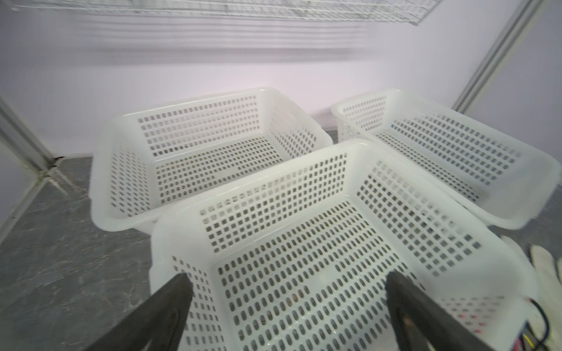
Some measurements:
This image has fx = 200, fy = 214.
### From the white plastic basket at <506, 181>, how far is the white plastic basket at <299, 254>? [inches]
17.6 in.

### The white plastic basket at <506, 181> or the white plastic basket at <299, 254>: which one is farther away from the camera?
The white plastic basket at <506, 181>.

